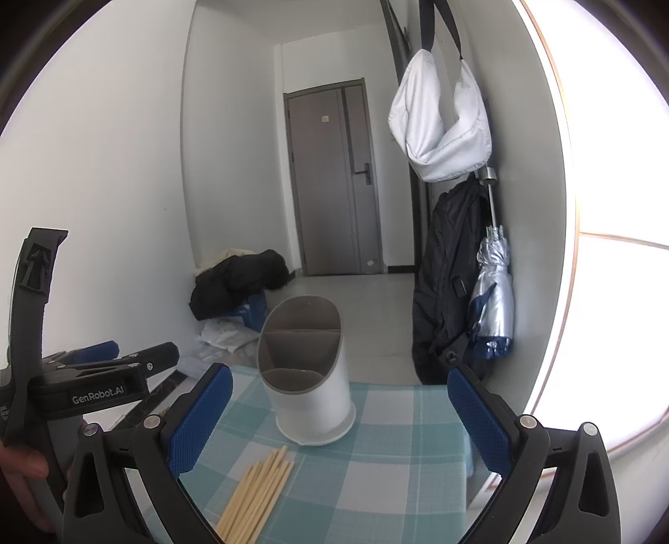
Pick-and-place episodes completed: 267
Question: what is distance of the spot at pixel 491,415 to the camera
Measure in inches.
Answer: 2.7

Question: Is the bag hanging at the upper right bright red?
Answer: No, the hanging bag is white.

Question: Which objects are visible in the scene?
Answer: Wooden sticks, a divided container, a checked cloth, a white bag, an umbrella, dark fabric items, a door and a gripper.

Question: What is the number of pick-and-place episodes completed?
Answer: 267 episodes.

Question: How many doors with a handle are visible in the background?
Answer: One.

